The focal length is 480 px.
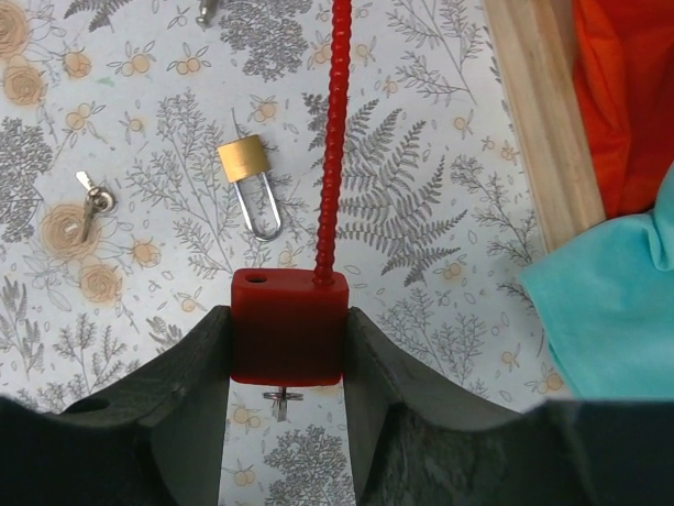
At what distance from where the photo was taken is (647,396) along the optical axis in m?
0.303

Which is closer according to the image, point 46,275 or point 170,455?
point 170,455

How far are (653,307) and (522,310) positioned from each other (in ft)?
0.268

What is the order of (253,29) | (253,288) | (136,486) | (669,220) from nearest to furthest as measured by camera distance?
1. (136,486)
2. (253,288)
3. (669,220)
4. (253,29)

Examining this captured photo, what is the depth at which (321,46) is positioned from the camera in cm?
34.0

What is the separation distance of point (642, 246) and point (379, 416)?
305 mm

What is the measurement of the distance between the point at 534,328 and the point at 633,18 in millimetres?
214

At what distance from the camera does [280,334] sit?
0.431ft

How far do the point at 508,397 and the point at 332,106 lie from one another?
1.001 ft

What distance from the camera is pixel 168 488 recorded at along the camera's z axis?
0.213 ft

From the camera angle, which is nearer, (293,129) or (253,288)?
(253,288)

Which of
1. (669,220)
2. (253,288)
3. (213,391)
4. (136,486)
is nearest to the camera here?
(136,486)

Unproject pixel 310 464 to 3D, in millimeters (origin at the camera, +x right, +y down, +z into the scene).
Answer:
(-20, 157, 348)

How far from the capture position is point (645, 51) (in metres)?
0.332

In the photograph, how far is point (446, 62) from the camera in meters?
0.354

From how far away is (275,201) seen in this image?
338 mm

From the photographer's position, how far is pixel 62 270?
0.317 m

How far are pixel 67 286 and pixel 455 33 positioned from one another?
332 millimetres

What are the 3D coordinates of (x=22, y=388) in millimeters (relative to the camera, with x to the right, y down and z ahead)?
(-224, 97, 315)

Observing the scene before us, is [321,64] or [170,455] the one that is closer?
[170,455]

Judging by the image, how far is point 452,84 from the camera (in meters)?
0.355

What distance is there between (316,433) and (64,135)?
27.9cm

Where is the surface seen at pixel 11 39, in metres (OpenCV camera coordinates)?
(-0.225, -0.148, 0.306)
